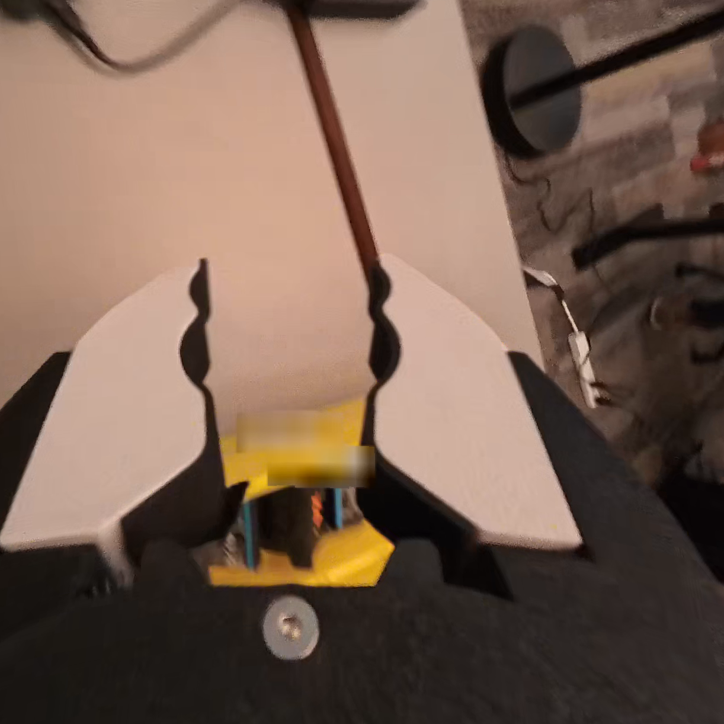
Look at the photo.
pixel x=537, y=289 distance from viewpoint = 63 inches
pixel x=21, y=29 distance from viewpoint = 8 inches
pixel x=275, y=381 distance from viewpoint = 13 inches
